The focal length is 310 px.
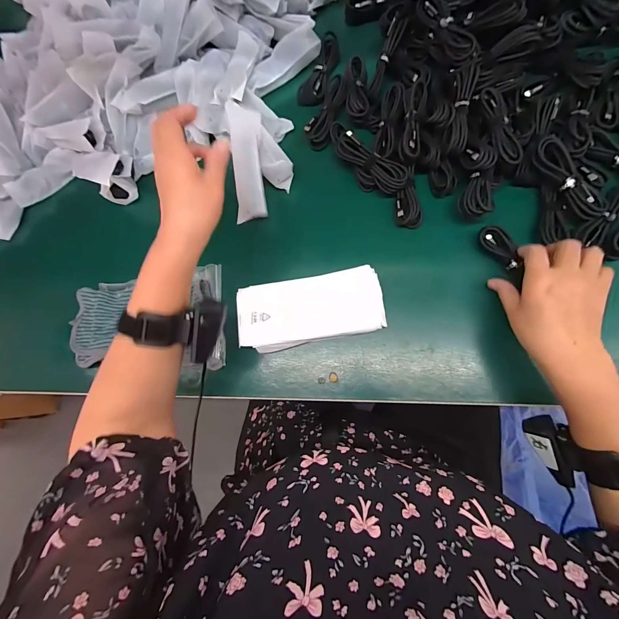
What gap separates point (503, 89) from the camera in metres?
0.393

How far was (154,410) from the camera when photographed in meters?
0.312

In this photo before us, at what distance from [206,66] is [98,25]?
168 mm

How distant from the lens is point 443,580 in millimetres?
187

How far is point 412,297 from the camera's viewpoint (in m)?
0.406

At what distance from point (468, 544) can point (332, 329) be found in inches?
9.61

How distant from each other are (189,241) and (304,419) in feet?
0.936

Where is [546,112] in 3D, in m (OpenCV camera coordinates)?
(0.300, -0.249, 0.387)

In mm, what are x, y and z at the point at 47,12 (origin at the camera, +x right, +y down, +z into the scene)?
(-410, -466, 478)

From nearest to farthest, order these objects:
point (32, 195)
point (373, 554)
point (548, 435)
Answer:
point (373, 554), point (548, 435), point (32, 195)

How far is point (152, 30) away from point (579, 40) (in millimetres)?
626

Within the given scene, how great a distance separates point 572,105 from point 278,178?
395 millimetres

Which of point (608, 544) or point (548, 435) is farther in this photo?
point (548, 435)

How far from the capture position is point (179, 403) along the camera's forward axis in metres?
0.403

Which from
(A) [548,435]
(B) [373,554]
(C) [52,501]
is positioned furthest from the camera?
(A) [548,435]

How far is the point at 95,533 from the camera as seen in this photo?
0.203 metres

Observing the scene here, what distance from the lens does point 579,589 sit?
0.191m

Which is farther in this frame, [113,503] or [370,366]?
[370,366]

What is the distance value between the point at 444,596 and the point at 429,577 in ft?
0.037

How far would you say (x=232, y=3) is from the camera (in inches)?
19.51

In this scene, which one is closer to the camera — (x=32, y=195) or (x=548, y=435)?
(x=548, y=435)

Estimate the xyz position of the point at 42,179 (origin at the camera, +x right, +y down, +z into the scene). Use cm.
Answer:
(-45.6, -22.1, 52.2)

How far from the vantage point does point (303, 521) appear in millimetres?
216
